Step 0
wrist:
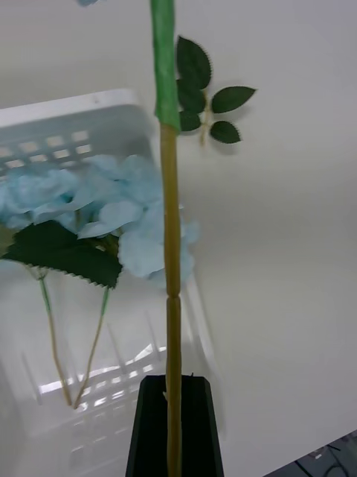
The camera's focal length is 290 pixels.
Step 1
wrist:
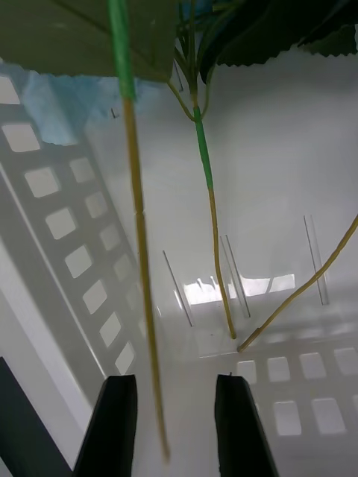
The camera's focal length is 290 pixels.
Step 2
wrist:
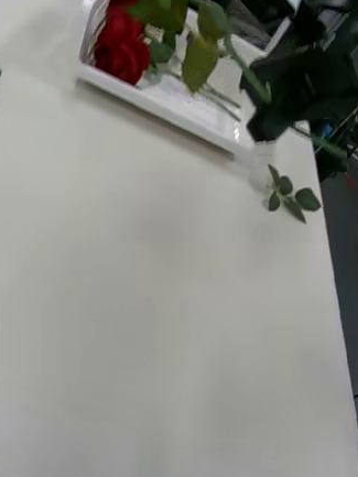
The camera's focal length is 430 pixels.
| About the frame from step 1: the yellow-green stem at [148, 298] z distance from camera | 0.24 metres |
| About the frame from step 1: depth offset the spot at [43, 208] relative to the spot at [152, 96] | -0.04 metres |
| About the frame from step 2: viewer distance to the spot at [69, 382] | 0.40 metres |
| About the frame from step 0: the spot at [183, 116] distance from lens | 0.39 metres |
